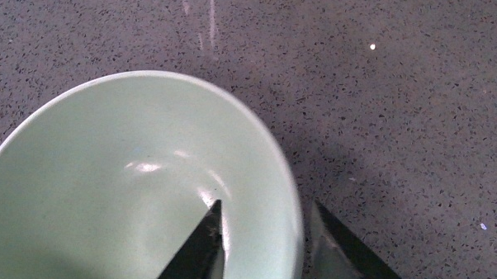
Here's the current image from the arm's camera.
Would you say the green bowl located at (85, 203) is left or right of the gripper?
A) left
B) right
A
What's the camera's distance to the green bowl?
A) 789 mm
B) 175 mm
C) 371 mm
B
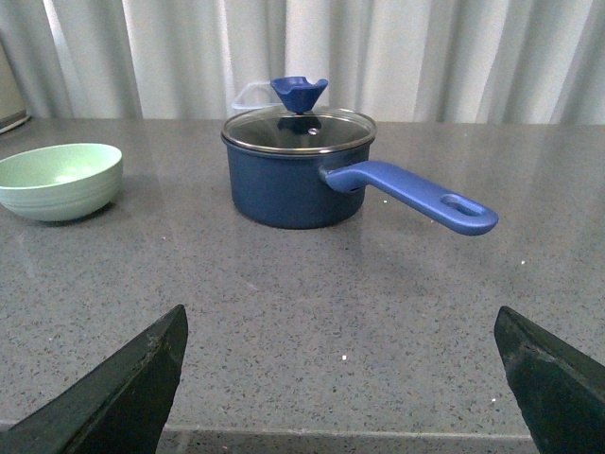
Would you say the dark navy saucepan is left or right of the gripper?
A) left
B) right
A
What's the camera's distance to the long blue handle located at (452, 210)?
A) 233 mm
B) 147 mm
A
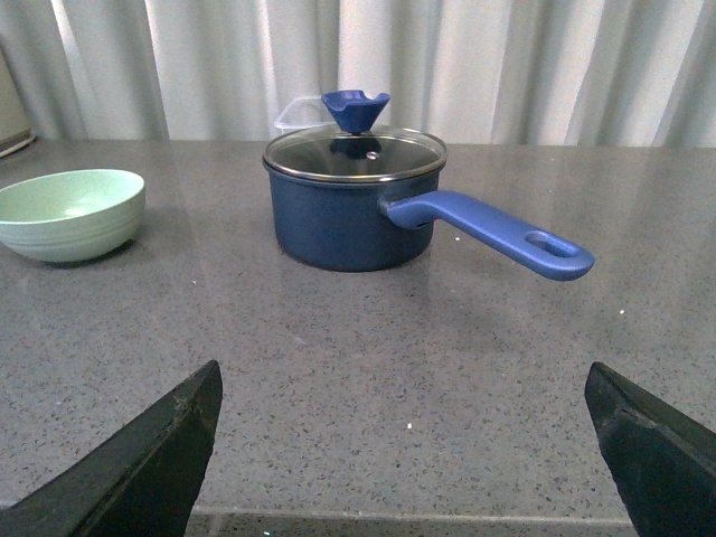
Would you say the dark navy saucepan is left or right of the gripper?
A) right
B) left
B
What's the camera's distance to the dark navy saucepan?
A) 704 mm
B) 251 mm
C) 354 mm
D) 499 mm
C
